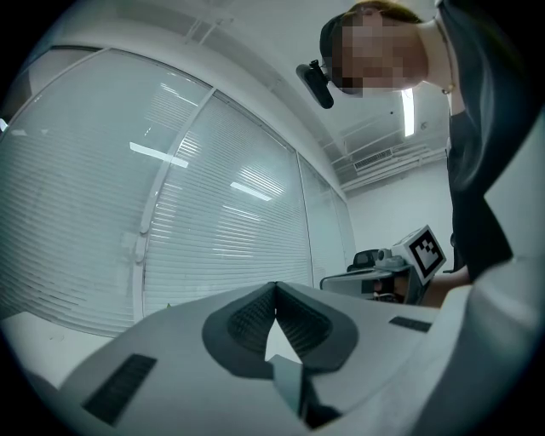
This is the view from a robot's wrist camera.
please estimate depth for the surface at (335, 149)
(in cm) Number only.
247.1

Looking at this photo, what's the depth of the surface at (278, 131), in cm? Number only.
120.3

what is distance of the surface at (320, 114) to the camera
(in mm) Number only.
1707

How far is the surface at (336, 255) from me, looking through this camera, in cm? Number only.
145.6

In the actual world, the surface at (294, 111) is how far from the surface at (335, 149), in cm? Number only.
124.3

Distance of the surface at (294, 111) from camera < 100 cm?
no

